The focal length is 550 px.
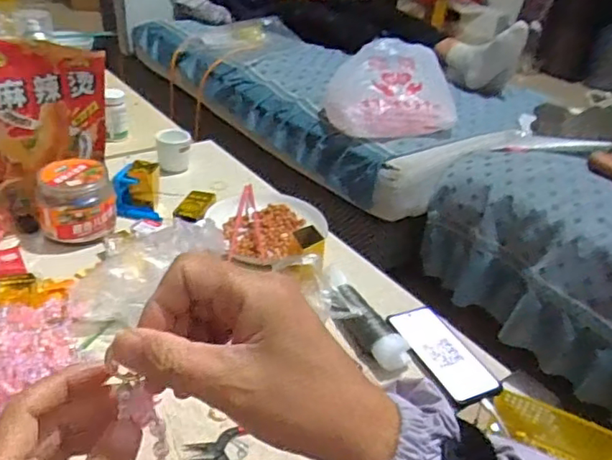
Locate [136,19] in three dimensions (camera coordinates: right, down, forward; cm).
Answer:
(-69.3, -86.4, 227.1)

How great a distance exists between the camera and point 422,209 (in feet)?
4.56

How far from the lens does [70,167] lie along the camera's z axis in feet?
2.71

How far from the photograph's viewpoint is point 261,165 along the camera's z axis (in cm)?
174.3

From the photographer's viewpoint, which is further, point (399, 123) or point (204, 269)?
point (399, 123)

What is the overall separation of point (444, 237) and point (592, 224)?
0.34m

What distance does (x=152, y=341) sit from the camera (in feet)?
0.84

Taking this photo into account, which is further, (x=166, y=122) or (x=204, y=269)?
(x=166, y=122)

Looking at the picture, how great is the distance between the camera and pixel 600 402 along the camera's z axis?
115.3cm

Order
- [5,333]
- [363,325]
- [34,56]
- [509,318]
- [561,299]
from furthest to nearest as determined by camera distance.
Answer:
[509,318]
[561,299]
[34,56]
[363,325]
[5,333]

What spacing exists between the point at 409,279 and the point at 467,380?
2.620 ft

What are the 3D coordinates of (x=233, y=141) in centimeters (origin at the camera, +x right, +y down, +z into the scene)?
(-23.9, -29.2, 183.8)

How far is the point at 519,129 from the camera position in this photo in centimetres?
151.7

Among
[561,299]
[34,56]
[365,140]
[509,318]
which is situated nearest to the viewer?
[34,56]

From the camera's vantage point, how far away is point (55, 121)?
85.4 centimetres

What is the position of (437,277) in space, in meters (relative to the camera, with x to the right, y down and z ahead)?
(0.337, 0.120, 1.419)

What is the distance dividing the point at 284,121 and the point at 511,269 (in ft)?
2.43

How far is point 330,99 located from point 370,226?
13.66 inches

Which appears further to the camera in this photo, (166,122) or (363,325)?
(166,122)

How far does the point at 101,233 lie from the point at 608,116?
1.21 metres

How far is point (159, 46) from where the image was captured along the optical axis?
6.801 ft

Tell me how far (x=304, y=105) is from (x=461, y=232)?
58.4cm

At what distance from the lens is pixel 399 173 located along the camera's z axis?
130.0 cm
